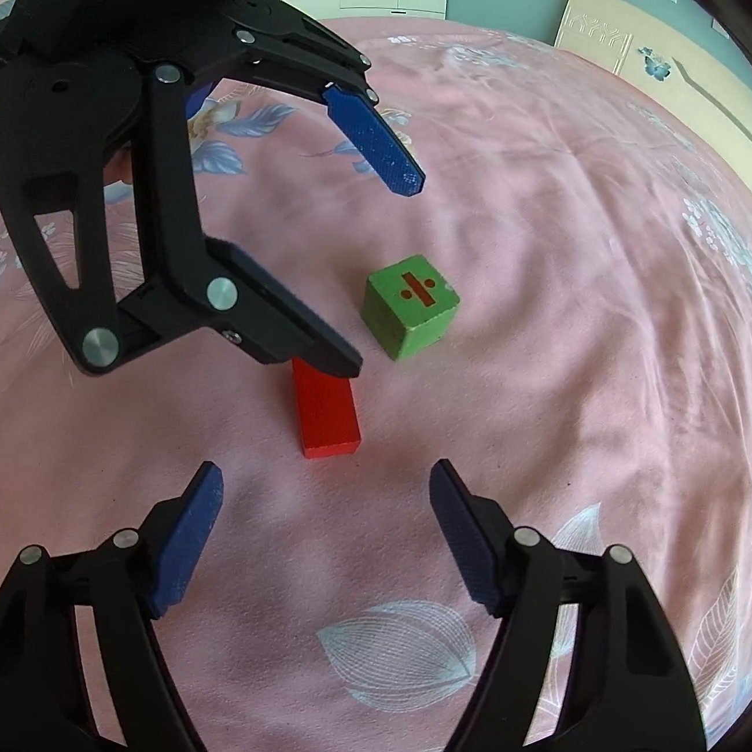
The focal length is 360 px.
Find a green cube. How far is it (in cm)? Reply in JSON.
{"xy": [410, 303], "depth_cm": 13.2}
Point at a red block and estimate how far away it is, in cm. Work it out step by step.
Location: (330, 429)
Opposite edges: (298, 409), (353, 401)
Apparent size = √((353 - 298)² + (409 - 401)²) = 56 px
Physical size ≈ 2.0 cm
Depth = focal length × physical size / apparent size = 360 × 2.0 / 56 = 12.9 cm
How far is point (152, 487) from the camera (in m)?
0.127
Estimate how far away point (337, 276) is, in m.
0.170
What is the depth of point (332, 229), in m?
0.182
